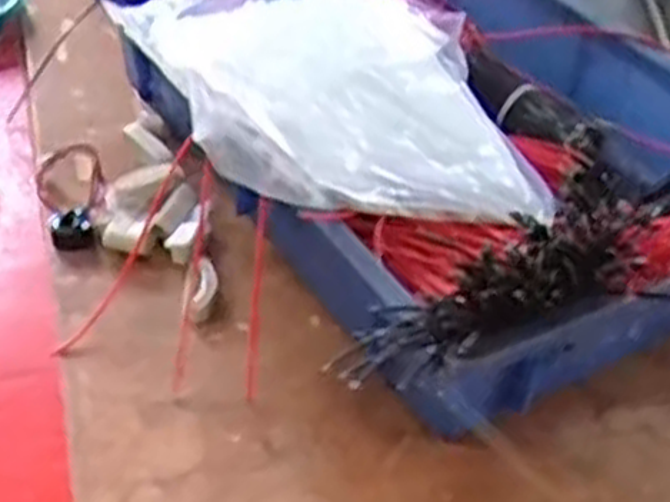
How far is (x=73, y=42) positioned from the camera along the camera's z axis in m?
0.809

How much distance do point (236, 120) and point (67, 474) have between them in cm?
19.8

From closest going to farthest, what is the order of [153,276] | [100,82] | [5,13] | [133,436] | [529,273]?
1. [529,273]
2. [133,436]
3. [153,276]
4. [100,82]
5. [5,13]

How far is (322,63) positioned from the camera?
621 millimetres

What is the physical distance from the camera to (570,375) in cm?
56.3

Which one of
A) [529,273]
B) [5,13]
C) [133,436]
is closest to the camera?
[529,273]

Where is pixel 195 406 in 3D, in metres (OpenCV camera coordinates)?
(-0.073, 0.081, 0.554)

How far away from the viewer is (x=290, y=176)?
55.8cm

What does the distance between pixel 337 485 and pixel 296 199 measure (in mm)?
148

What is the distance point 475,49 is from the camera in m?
0.745

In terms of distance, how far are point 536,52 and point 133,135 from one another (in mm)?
306

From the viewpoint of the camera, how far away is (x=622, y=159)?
71.6 cm

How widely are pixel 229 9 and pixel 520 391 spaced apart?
0.278 metres

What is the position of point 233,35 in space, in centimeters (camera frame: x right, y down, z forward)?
(-5.8, -12.4, 61.0)

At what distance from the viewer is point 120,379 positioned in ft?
1.864

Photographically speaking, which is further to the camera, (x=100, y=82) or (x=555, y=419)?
(x=100, y=82)

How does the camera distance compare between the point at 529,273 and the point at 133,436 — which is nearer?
the point at 529,273

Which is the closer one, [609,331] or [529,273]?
[529,273]

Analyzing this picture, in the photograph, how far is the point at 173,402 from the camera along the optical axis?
1.814 ft

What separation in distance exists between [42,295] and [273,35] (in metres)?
0.207

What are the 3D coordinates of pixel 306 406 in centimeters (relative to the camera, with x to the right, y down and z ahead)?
(-1.5, 8.2, 55.9)

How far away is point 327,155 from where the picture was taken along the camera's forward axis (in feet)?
1.858

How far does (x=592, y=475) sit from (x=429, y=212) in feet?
0.513
